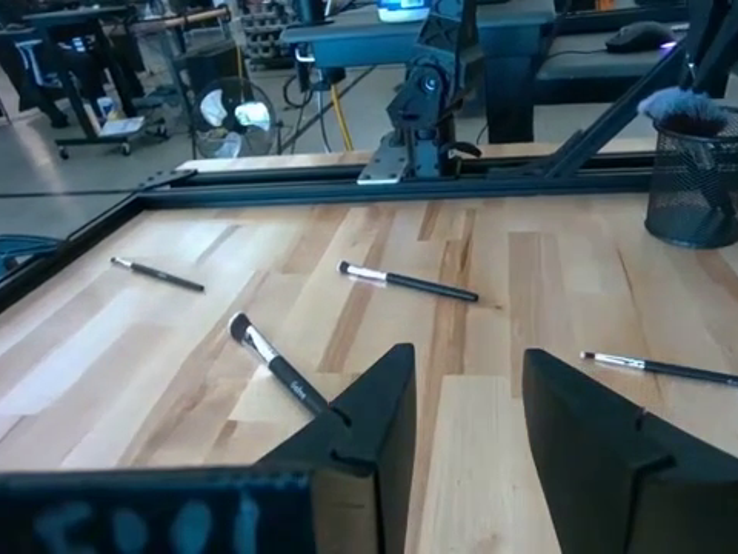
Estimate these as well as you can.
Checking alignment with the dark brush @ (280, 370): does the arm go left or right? Left for the dark brush @ (280, 370).
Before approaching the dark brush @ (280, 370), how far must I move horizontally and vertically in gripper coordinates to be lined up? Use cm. Move 11.1 centimeters to the left and 11.4 centimeters down.
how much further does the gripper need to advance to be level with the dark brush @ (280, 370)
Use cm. Roughly 19.6 centimeters.
